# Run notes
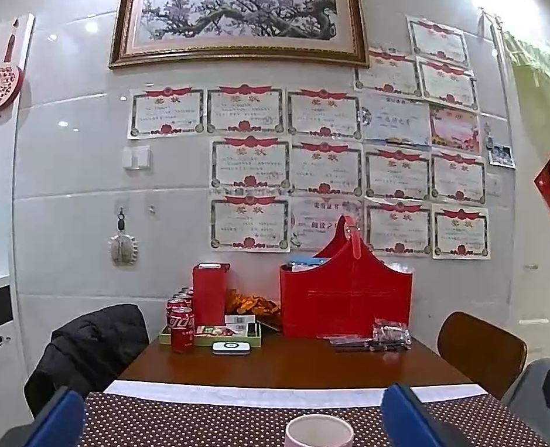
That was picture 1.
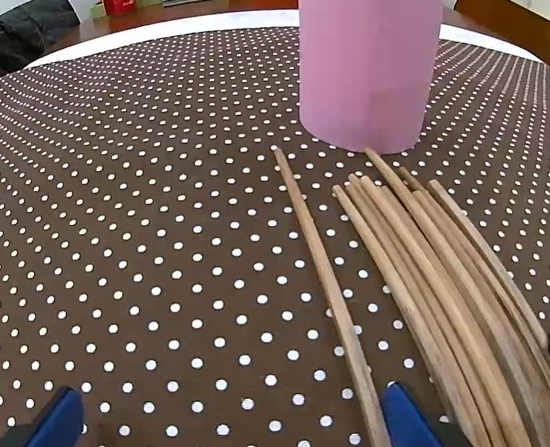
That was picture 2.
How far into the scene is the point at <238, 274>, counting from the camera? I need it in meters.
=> 0.14
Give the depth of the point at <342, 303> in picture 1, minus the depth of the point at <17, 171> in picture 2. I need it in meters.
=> 0.86
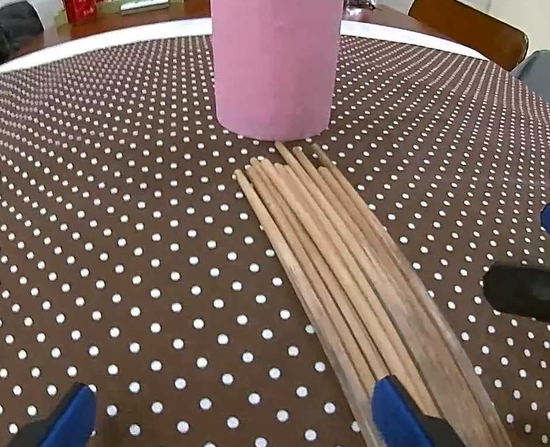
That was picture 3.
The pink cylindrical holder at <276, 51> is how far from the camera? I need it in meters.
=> 0.19
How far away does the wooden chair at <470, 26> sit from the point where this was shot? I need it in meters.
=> 0.72
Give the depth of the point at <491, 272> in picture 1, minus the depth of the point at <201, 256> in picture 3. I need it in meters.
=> 1.15
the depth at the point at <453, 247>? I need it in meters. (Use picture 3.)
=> 0.17
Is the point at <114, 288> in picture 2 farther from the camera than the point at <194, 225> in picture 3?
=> no
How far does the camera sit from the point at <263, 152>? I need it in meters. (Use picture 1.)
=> 1.26
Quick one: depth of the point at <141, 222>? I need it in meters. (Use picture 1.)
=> 1.24
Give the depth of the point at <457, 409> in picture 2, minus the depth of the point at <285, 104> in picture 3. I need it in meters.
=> -0.11
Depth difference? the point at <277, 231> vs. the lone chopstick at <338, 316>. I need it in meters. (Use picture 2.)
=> 0.03
